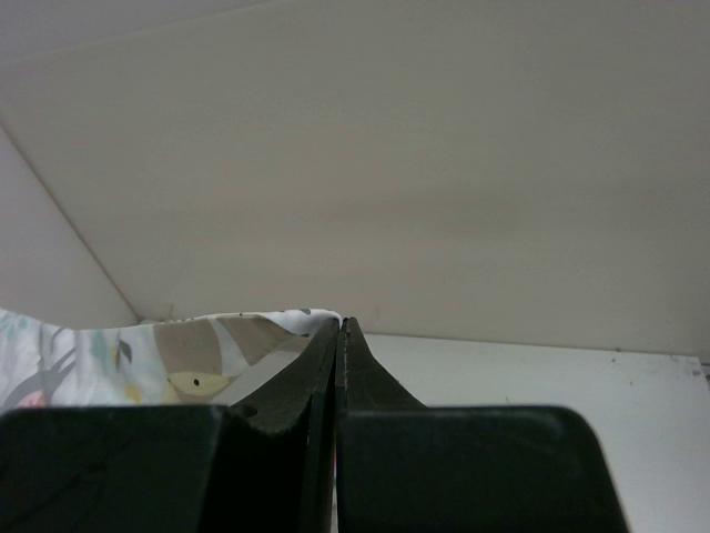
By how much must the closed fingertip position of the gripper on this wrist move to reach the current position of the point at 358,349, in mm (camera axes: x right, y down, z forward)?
(6, 1, -38)

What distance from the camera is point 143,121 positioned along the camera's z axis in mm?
693

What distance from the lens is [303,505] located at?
0.063 meters

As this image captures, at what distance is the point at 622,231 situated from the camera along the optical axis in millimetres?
570

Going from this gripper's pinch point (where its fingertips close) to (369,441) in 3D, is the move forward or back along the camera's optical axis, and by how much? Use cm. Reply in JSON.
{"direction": "back", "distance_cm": 11.7}

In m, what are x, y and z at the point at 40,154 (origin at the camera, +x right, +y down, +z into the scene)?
(-0.591, -0.214, 0.809)

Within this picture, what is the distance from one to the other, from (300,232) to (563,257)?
0.406m

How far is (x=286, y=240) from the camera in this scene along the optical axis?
754mm

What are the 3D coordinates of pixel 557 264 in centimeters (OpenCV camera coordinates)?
(28.7, -0.7, 62.6)

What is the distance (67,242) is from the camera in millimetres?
897

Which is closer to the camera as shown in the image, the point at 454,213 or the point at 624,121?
the point at 624,121

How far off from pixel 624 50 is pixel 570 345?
17.04 inches

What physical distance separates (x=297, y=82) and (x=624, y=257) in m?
0.497

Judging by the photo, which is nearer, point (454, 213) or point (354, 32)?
point (354, 32)

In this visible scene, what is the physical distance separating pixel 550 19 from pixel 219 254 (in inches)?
25.12

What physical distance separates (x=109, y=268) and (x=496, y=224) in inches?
32.19

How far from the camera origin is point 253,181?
2.294 feet

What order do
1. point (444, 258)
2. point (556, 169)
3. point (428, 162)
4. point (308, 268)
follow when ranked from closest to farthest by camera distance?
point (556, 169)
point (428, 162)
point (444, 258)
point (308, 268)

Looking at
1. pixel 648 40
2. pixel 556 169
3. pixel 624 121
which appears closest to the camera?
pixel 648 40

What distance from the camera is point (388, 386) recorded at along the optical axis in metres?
0.087

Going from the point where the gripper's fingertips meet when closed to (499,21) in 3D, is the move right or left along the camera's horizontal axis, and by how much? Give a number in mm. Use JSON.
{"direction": "right", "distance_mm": 161}

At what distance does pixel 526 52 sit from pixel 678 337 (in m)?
0.463

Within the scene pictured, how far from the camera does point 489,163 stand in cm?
57.1

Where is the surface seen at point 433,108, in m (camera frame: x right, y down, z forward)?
(0.096, -0.203, 0.550)

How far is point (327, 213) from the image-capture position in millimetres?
694

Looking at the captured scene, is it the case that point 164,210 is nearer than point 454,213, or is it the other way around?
point 454,213

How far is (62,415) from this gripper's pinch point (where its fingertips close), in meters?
0.117
